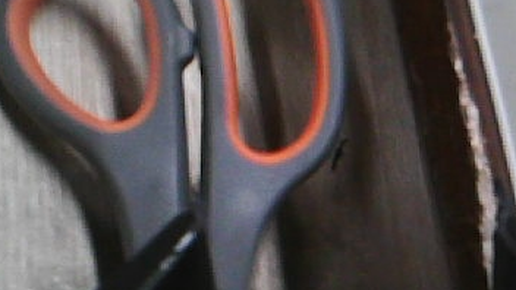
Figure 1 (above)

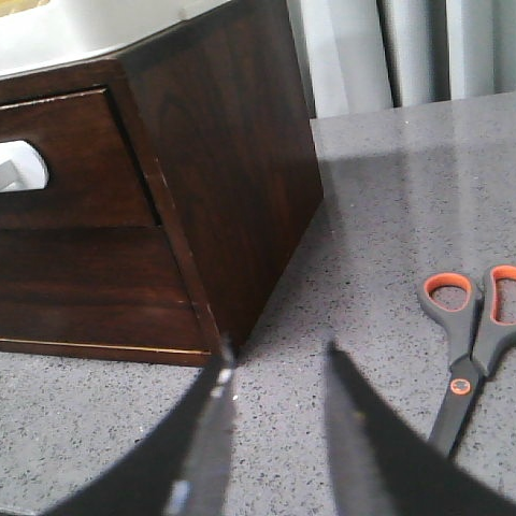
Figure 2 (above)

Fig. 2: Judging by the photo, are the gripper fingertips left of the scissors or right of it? Left
